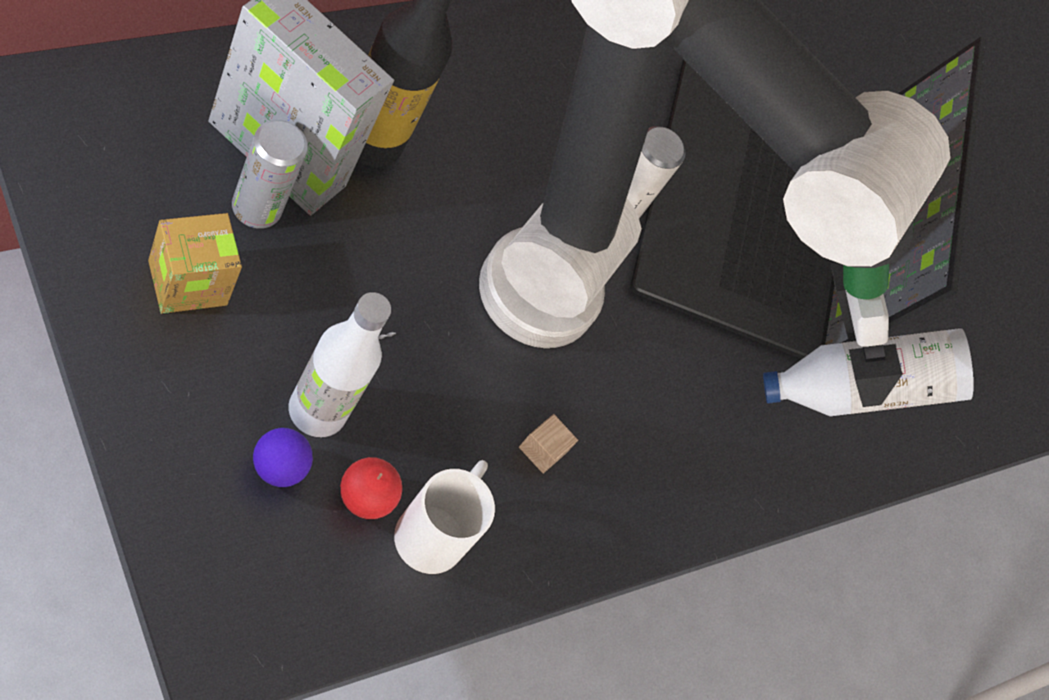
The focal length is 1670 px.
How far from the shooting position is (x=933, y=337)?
1590 millimetres

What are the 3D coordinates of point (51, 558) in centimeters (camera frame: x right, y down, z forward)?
(-62.5, 27.5, 219.9)

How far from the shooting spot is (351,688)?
225.6 cm

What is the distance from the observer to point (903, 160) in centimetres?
136.2

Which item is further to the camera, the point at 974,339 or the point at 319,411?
the point at 974,339

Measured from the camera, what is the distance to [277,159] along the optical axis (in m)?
1.623

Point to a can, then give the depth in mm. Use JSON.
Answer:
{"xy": [269, 173], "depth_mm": 1640}

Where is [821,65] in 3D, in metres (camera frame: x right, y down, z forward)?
(0.247, -0.237, 1.386)

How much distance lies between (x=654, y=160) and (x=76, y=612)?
3.257 ft

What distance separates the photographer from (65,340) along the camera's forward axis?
5.303ft

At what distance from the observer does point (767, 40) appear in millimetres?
1361

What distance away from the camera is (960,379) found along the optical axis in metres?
1.574

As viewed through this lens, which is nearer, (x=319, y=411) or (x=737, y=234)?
(x=319, y=411)

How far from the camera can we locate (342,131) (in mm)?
1627

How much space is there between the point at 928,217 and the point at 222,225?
29.91 inches

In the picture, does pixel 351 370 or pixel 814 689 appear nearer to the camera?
pixel 351 370

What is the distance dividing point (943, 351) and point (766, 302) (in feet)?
1.138

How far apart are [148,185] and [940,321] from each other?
933 millimetres
